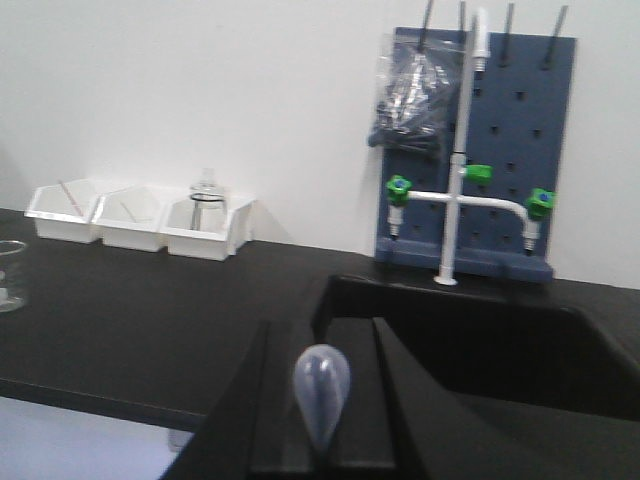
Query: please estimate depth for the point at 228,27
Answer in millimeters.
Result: 1230 mm
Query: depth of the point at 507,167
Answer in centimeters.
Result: 116.3 cm
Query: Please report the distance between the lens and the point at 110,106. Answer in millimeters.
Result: 1319 mm
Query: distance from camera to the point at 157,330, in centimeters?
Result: 76.2 cm
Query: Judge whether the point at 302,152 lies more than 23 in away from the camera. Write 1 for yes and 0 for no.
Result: 1
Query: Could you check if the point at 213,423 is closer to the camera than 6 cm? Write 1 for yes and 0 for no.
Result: 0
